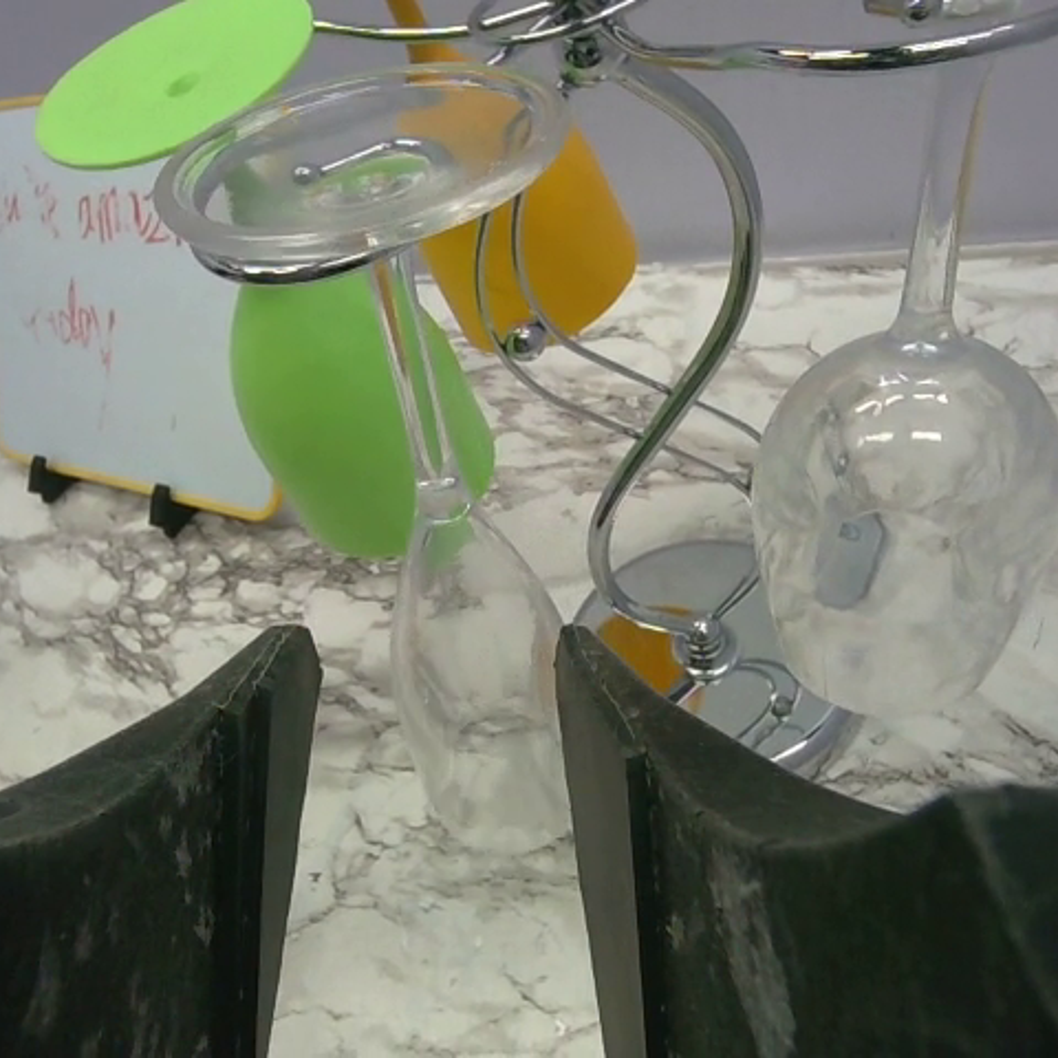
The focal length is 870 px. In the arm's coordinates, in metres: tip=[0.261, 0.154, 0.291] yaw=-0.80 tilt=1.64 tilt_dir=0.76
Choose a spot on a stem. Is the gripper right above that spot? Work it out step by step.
Stem: pixel (922, 303)
Going straight down, the gripper lands at: (663, 1048)
Error right in the image ≈ 0.106 m
Error up in the image ≈ 0.072 m
Image right, in the arm's axes = (cos(yaw), sin(yaw)) = (cos(-0.80), sin(-0.80)) = (0.697, -0.717)
Image up, in the arm's axes = (-sin(yaw), cos(yaw)) = (0.717, 0.697)
Move = error right × image right + error up × image up = 0.106 × (0.697, -0.717) + 0.072 × (0.717, 0.697) = (0.126, -0.026) m
Goal = tip + move = (0.261, 0.154) + (0.126, -0.026) = (0.387, 0.128) m
Distance to move = √(0.126² + (-0.026)²) = 0.129 m
Lined up (within 0.02 m)? 0.129 ≥ 0.02, so no
